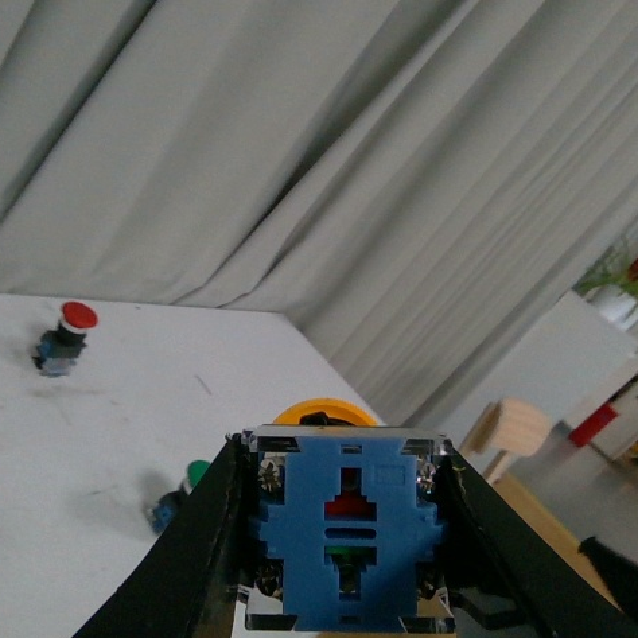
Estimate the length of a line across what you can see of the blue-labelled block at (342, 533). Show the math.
Physical span: about 2.9 cm
Endpoints: (253, 532), (441, 535)
Span in the image = sqrt((441 - 253)^2 + (535 - 532)^2) = 188 px
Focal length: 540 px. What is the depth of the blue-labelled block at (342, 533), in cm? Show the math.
Distance = focal length * physical span / span in the image = 540 * 2.9 / 188 = 8.3 cm
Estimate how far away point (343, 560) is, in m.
0.084
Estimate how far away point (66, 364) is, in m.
0.552
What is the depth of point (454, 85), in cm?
76.3
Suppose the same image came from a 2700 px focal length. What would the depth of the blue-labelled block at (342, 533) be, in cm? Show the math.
Distance = focal length * physical span / span in the image = 2700 * 2.9 / 188 = 41.6 cm
